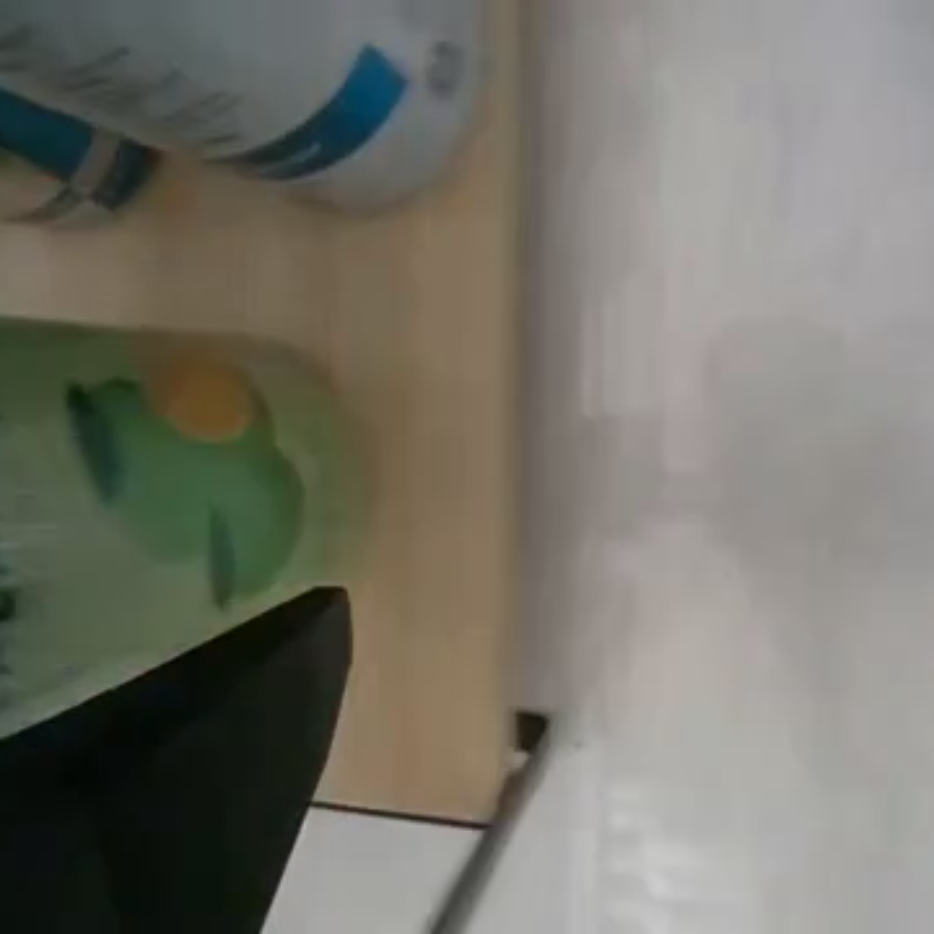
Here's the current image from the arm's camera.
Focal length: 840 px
<question>Suppose a fan blew on the white can near 315,92 from the side that faces the centre of the picture. Which way would it get pushed, right or left?</question>
<answer>left</answer>
<question>Which way, left or right, should the view swing so the shot moves off the white can near 315,92 and onto the tall can near 32,496?</question>
<answer>left</answer>
<question>Would a gripper nudging the tall can near 32,496 straight to the image's closest side edge push it right or left?</question>
<answer>left</answer>
